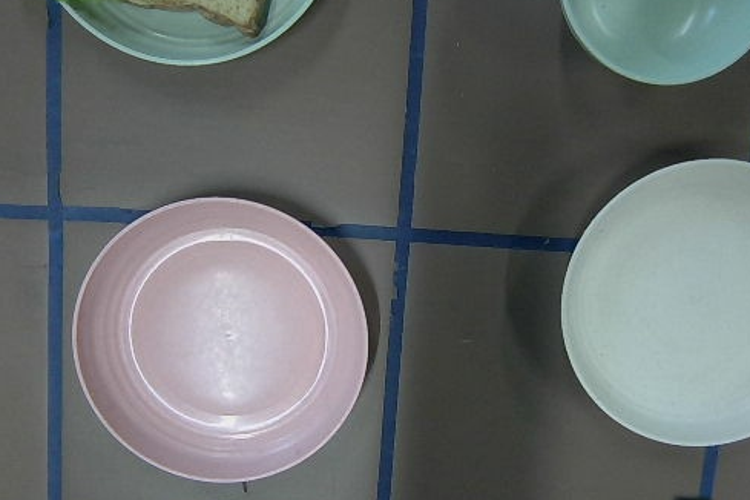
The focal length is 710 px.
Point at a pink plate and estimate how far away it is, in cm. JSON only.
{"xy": [221, 351], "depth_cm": 51.3}
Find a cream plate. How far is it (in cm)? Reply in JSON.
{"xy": [707, 289], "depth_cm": 50.5}
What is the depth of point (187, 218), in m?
0.485
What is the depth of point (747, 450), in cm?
53.2
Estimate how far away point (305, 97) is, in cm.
48.7
